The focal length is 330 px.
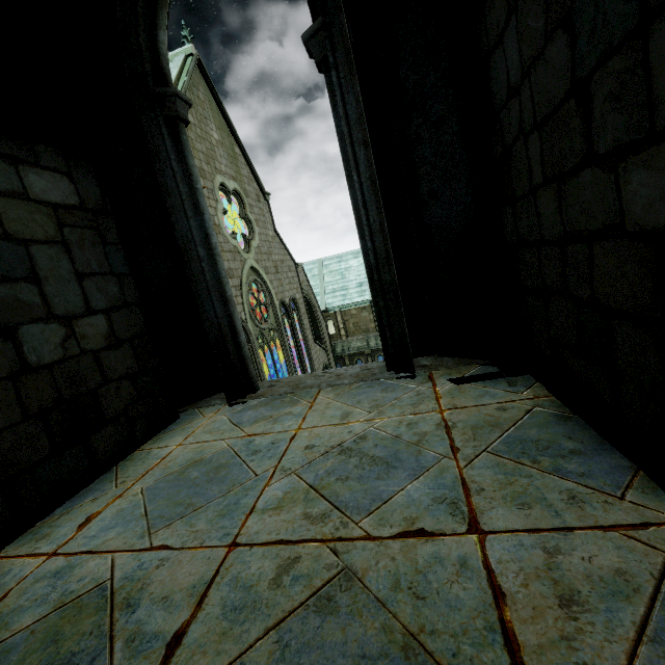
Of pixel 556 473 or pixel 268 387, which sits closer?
pixel 556 473

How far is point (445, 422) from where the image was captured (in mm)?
2414

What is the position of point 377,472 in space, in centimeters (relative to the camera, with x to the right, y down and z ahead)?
(28, 85, 203)

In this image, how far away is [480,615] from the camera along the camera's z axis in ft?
3.69

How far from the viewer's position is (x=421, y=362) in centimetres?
368

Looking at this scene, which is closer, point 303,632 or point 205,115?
point 303,632

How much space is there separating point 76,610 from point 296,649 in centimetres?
114

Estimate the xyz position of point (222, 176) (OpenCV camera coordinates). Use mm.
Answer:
(-5697, -8128, 17281)

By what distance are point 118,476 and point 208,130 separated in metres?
18.5

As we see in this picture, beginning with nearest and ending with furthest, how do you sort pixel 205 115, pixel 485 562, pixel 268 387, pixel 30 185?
pixel 485 562 → pixel 30 185 → pixel 268 387 → pixel 205 115

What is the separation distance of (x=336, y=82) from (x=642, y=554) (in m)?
3.70

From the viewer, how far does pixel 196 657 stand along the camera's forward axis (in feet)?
3.97

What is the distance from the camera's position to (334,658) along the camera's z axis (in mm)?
1104

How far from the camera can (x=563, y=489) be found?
1.56 meters

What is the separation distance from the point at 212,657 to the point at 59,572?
1.24m

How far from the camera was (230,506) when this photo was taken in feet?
6.67

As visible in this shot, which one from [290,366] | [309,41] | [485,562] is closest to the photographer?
[485,562]

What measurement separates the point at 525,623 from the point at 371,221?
295cm

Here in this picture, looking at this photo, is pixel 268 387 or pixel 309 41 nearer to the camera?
pixel 309 41

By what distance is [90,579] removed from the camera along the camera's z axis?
1712 mm

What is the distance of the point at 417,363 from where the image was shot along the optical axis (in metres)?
3.68

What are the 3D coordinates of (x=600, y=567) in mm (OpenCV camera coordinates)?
(956, 841, 1188)

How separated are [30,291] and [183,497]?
1999 mm
